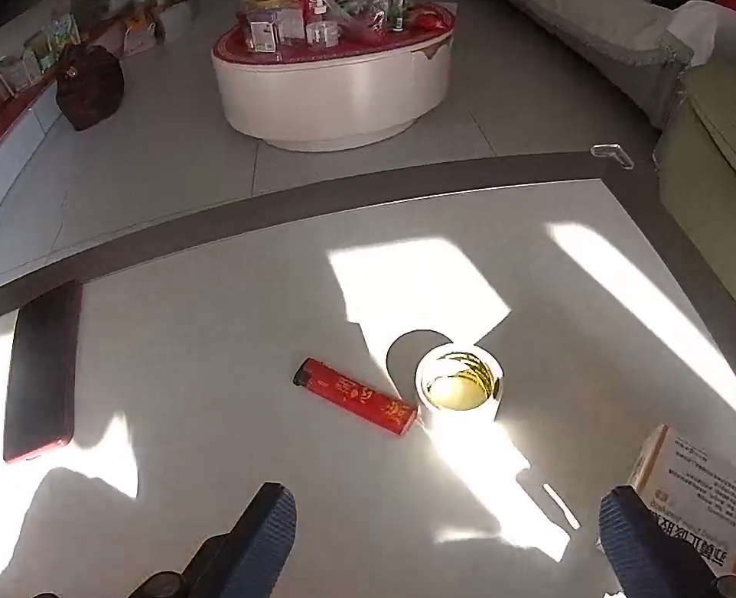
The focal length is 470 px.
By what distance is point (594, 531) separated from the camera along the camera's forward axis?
212 mm

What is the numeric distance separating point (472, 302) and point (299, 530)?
18.8cm

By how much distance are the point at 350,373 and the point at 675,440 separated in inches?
7.92

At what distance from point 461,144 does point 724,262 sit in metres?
0.867

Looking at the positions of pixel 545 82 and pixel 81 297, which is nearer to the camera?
pixel 81 297

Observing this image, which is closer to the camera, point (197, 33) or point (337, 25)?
point (337, 25)

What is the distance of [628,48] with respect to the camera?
1.221m

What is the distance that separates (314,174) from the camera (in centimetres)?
137.0

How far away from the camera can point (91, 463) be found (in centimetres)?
27.0

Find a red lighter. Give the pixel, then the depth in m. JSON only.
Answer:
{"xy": [356, 394], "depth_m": 0.276}

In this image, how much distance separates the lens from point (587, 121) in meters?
1.504

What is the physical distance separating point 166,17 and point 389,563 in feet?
11.378

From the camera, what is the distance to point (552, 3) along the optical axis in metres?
1.683

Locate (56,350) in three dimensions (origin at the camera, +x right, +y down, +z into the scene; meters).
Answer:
(-0.257, 0.031, 0.322)

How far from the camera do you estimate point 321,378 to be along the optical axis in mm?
284

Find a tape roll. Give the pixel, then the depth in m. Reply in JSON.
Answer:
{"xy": [458, 378], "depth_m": 0.260}

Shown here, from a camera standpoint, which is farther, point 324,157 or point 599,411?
point 324,157

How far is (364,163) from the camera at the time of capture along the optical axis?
1.384 meters

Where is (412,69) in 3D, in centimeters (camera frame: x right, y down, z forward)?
(10.2, -65.9, 122.4)
